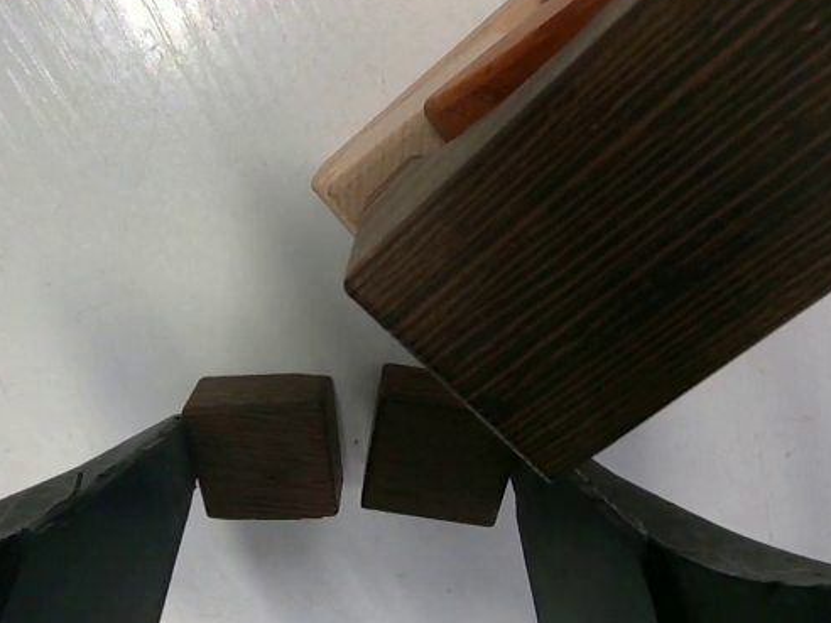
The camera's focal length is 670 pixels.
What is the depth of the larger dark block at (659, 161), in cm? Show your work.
Real size ≈ 3.0 cm
Edge pixels: (563, 49), (793, 317)
Apparent size = √((793 - 563)² + (317 - 49)²) = 353 px
Distance from the camera = focal length × real size / apparent size = 670 × 3.0 / 353 = 5.7 cm
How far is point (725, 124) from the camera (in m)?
0.05
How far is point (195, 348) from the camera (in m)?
0.14
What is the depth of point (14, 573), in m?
0.08
